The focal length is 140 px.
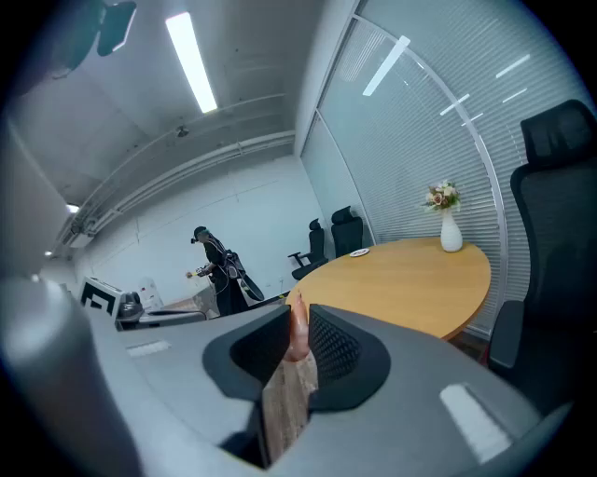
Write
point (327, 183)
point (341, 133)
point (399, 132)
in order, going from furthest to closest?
point (327, 183) > point (341, 133) > point (399, 132)

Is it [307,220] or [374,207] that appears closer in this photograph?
[374,207]

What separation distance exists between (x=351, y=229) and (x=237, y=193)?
82.22 inches

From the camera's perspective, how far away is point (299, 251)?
2.532m

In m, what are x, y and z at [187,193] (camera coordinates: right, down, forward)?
(-2.208, -0.815, 2.267)

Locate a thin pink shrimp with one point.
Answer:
[297, 329]

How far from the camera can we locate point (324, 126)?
1.382 m

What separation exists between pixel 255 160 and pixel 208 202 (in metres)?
1.209

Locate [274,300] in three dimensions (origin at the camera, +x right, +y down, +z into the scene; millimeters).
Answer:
(-474, 1204, 2414)

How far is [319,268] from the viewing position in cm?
105.4

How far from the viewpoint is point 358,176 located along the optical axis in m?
1.264

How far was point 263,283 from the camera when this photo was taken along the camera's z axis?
7.938ft

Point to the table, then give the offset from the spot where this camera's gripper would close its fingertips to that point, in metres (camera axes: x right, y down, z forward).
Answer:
[410,275], offset (0.455, 0.112, 0.368)

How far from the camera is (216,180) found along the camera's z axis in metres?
2.375

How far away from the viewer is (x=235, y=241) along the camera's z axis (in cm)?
238.5

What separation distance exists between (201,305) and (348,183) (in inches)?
94.46

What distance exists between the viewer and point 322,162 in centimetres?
178.1

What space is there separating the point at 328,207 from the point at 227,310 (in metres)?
2.020

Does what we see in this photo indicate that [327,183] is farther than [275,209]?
No
